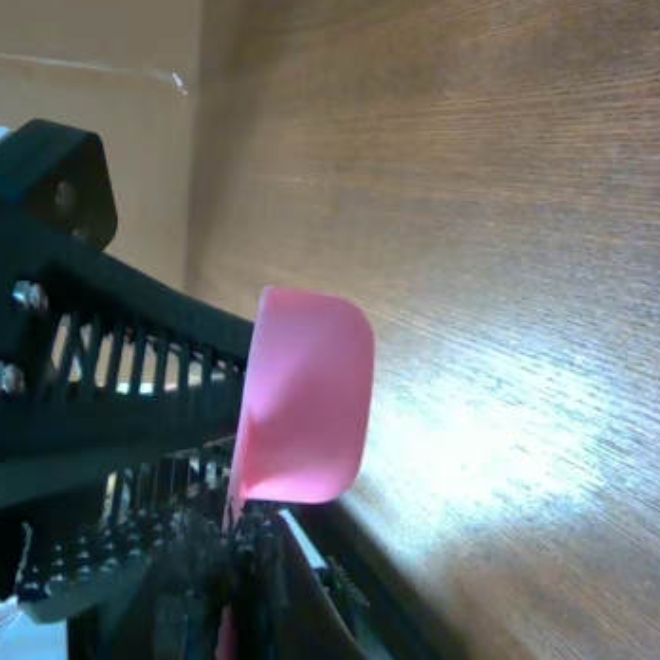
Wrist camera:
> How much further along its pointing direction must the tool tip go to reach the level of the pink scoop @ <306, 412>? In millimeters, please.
About 16mm
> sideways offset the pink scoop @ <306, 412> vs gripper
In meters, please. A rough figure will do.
Right 0.01m
